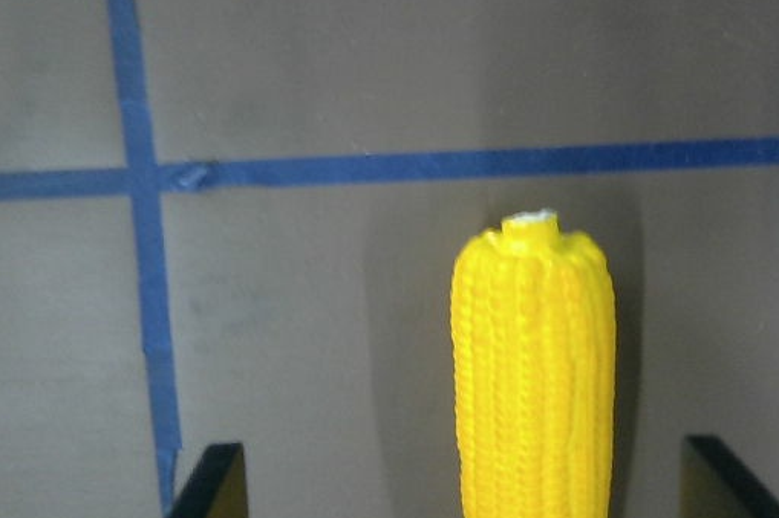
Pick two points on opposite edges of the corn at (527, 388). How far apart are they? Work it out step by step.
Physical size ≈ 4.8 cm
Edges: (456, 388), (612, 388)
Size in pixels = 612 − 456 = 156 px
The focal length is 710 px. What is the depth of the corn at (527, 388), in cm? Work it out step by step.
Distance from the camera = focal length × physical size ÷ size in pixels = 710 × 4.8 ÷ 156 = 21.8 cm
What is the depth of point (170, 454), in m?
0.259
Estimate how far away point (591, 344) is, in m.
0.210
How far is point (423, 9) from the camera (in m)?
0.232
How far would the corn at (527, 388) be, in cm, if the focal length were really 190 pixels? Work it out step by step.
Distance from the camera = focal length × physical size ÷ size in pixels = 190 × 4.8 ÷ 156 = 5.8 cm
